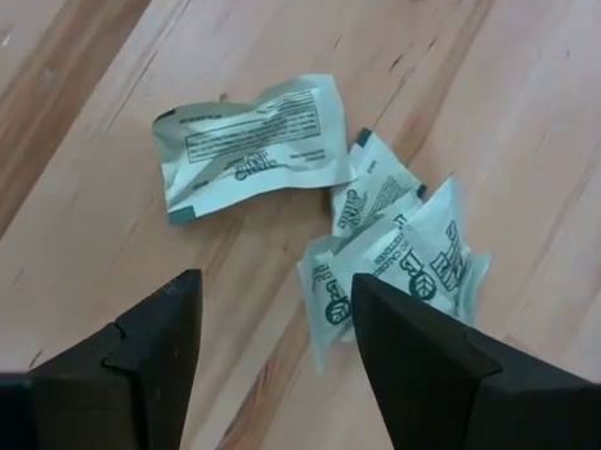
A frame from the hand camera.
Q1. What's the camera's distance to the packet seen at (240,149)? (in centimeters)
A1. 12.8 cm

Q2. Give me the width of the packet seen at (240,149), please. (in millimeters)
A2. 28 mm

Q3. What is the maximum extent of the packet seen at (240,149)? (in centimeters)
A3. 6.1 cm

